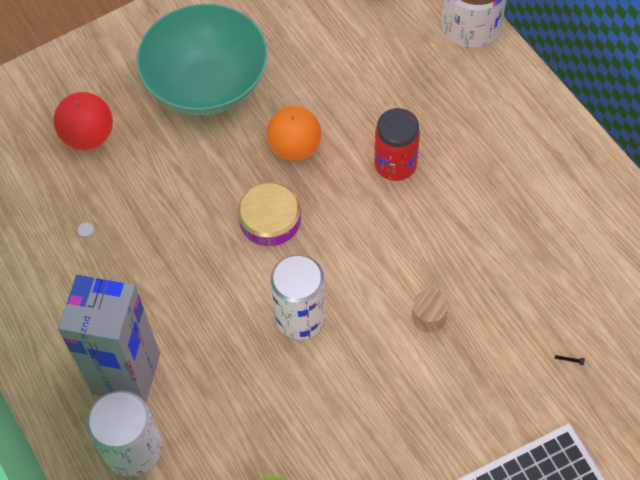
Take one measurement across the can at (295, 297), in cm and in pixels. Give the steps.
Physical span ≈ 6.4 cm
Opposite edges: (273, 299), (324, 295)
Span in pixels = √((324 - 273)² + (299 - 295)²) = 51 px
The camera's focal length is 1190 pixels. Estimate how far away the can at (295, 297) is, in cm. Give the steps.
Distance = focal length · physical span / span in pixels = 1190 · 6.4 / 51 = 149.3 cm
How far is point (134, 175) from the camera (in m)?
1.672
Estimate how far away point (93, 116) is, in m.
1.637
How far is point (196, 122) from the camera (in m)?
1.712
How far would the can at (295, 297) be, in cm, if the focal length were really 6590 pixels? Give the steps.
Distance = focal length · physical span / span in pixels = 6590 · 6.4 / 51 = 827.0 cm
